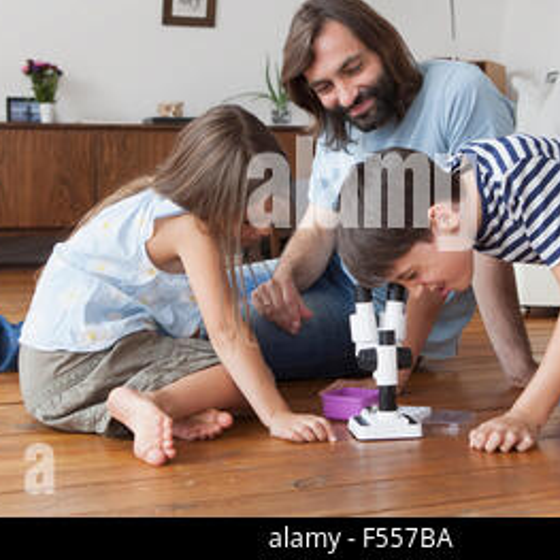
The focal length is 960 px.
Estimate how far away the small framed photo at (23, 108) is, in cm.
464.8
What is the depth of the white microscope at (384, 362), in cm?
161.9
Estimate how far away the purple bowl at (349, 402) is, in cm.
177.5
